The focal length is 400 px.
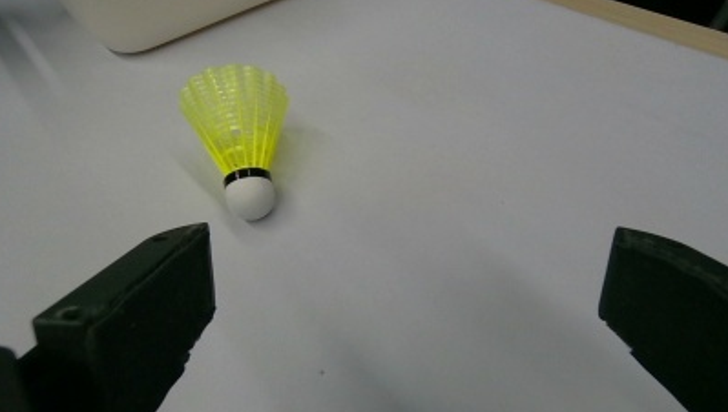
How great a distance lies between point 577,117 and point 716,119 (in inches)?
3.45

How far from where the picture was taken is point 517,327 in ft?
0.581

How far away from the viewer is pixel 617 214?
21.2 cm

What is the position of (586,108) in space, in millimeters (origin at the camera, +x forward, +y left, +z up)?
(272, -154, 67)

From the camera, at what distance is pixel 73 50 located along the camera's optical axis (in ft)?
1.194

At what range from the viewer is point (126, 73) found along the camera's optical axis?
1.090 feet

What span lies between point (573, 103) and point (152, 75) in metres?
0.330

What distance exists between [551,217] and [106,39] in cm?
36.7

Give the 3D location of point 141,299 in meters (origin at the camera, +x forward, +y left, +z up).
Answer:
(0.065, 0.036, -0.015)

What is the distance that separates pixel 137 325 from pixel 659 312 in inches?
3.49

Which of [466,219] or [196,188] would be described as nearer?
[466,219]

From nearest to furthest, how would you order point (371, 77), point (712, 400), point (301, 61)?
point (712, 400) → point (371, 77) → point (301, 61)

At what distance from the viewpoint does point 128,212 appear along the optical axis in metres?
0.236

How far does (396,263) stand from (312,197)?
0.216 ft

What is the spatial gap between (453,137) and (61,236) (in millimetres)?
243

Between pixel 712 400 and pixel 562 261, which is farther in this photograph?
pixel 562 261

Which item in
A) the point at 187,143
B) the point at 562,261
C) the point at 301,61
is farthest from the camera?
the point at 301,61

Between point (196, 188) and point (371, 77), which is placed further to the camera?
point (371, 77)

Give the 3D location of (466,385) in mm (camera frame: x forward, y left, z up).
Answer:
(163, -42, -74)

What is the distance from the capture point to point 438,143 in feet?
0.843

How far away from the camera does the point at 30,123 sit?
0.297 m

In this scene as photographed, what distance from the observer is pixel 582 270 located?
7.56 inches

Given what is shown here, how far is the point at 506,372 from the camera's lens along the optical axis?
16.5 centimetres
